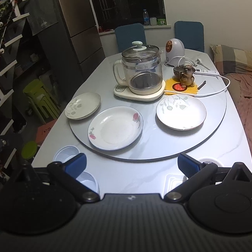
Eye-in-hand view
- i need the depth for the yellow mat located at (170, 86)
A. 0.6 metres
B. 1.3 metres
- A
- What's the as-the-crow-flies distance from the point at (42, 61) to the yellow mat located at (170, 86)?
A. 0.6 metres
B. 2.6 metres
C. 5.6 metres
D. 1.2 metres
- B
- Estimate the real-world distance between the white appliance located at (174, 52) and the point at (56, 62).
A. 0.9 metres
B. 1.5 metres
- B
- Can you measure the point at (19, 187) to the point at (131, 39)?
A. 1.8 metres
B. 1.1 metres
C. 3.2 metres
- A
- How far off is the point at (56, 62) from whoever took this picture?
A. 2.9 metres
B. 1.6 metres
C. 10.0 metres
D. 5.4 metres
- B
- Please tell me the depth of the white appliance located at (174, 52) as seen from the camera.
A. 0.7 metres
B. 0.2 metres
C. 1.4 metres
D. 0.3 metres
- A
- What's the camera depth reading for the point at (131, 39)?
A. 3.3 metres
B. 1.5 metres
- B
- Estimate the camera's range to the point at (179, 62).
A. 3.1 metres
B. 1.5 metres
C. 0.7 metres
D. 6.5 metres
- C
